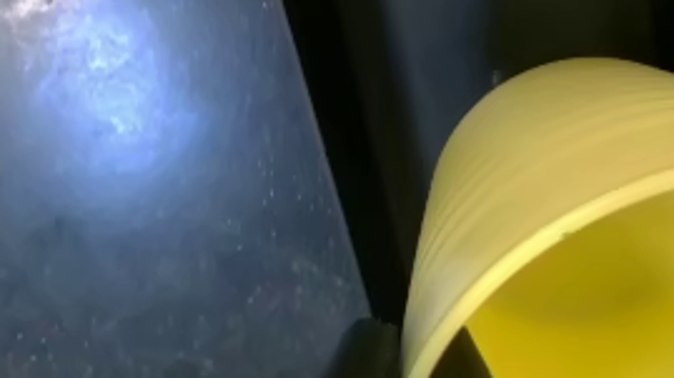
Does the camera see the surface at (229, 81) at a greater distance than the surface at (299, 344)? No
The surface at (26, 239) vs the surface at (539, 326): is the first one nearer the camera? No
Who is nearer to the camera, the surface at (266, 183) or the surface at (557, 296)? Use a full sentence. Comparing the surface at (266, 183) with the surface at (557, 296), the nearer to the camera is the surface at (557, 296).
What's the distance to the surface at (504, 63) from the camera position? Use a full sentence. The surface at (504, 63) has a depth from the camera of 191 millimeters.
